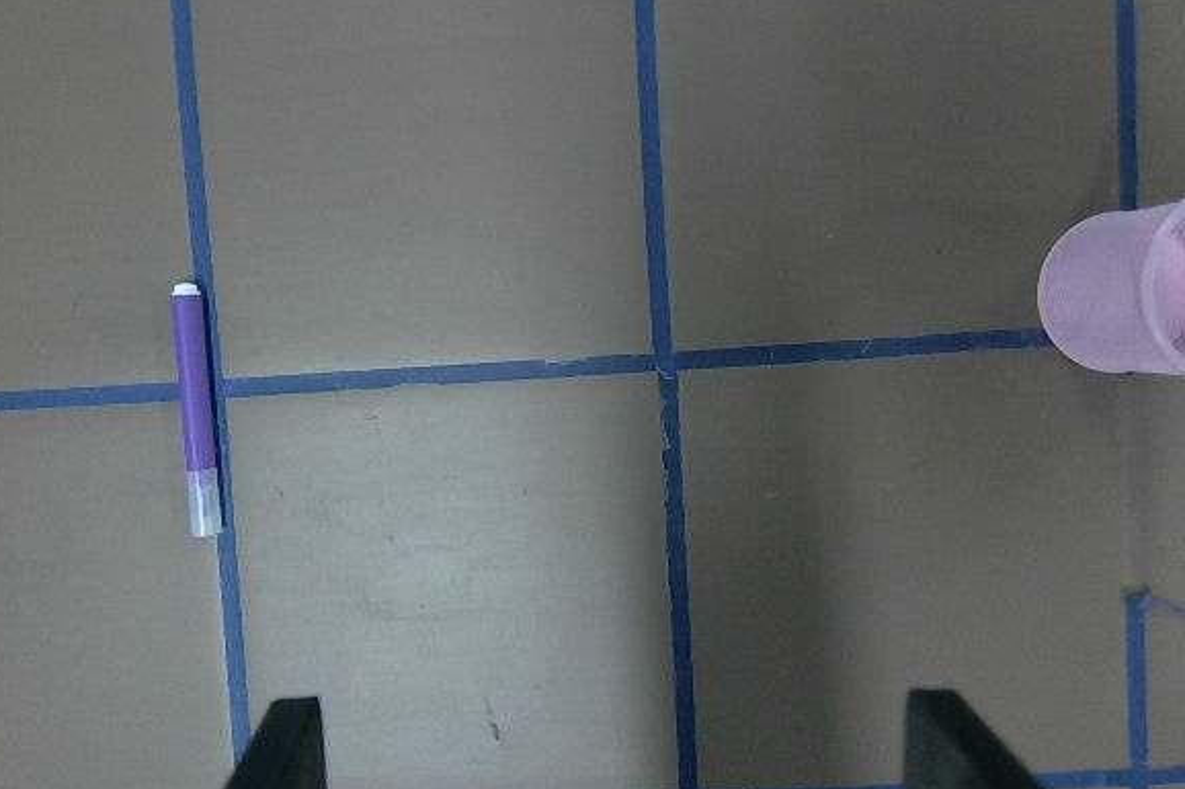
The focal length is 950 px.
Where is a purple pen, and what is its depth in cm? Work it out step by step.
Location: (189, 312)
Edges: (186, 283), (206, 536)
Size in pixels = √((206 - 186)² + (536 - 283)²) = 254 px
True size ≈ 13.5 cm
Depth = focal length × true size / size in pixels = 950 × 13.5 / 254 = 50.5 cm
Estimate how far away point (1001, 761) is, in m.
0.121
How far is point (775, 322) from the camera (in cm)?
49.8
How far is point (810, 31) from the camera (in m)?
0.489
